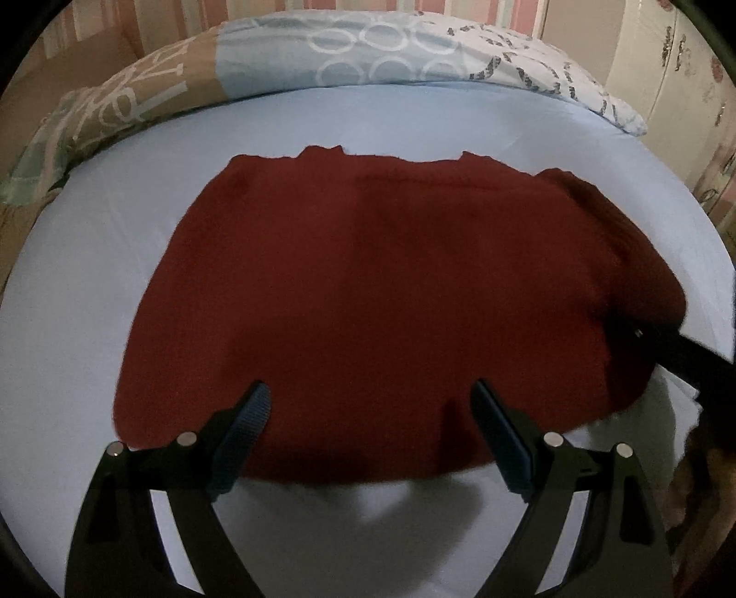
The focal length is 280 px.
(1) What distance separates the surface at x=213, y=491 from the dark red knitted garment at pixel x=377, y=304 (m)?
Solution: Approx. 0.117 metres.
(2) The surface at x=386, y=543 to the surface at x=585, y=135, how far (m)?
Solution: Approx. 0.686 metres.
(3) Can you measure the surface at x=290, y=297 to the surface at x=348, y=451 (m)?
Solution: Approx. 0.085 metres.
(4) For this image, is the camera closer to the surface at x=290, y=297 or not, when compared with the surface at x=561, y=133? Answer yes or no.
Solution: Yes.
